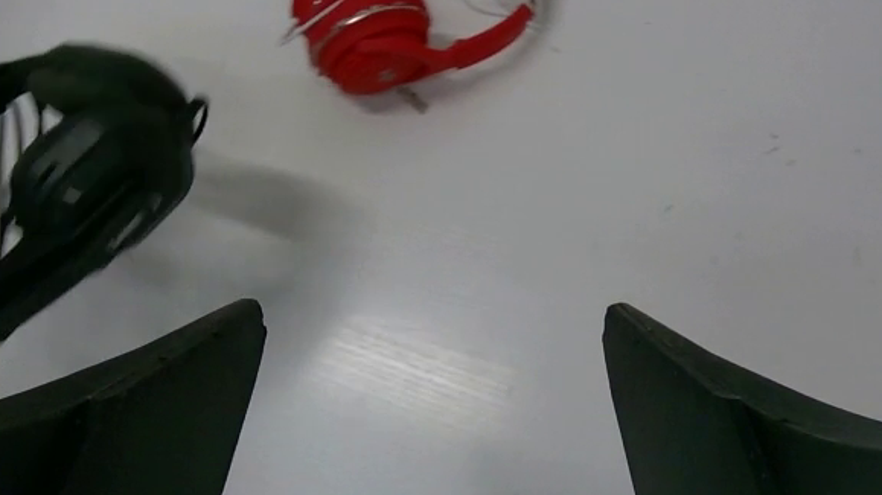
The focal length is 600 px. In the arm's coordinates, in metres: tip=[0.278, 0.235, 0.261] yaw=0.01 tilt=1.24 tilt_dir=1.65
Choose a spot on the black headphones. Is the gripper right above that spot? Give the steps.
Black headphones: at (89, 175)
Going straight down, the gripper lands at: (522, 408)
Gap right in the picture ≈ -0.190 m
Gap up in the picture ≈ 0.094 m
Picture right, in the arm's axes = (cos(yaw), sin(yaw)) = (cos(0.01), sin(0.01)) = (1.000, 0.010)
Picture up, in the arm's axes = (-sin(yaw), cos(yaw)) = (-0.010, 1.000)
Move = gap right × picture right + gap up × picture up = -0.190 × (1.000, 0.010) + 0.094 × (-0.010, 1.000) = (-0.191, 0.092) m
Goal = tip + move = (0.278, 0.235) + (-0.191, 0.092) = (0.087, 0.327) m
Length of the move = √((-0.191)² + 0.092²) = 0.212 m
Lined up (within 0.02 m)? 0.212 ≥ 0.02, so no
